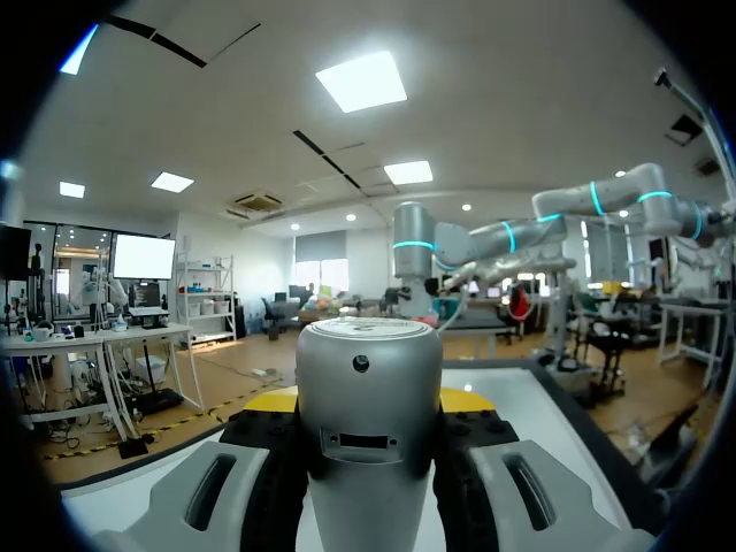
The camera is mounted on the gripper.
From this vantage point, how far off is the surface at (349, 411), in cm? From where the picture was taken, the surface at (349, 411) is about 6.7 centimetres away.
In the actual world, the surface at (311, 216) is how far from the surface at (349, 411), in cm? Measured in 3D, the distance from the surface at (311, 216) to the surface at (349, 411) is 492.5 centimetres.
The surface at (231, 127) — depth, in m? In camera coordinates, the surface at (231, 127) has a depth of 1.757 metres.
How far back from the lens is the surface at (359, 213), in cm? The z-distance from the camera to the surface at (359, 213) is 462.3 centimetres.
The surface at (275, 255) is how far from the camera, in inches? The surface at (275, 255) sits 231.3 inches from the camera.
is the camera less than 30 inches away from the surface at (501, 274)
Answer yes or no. No
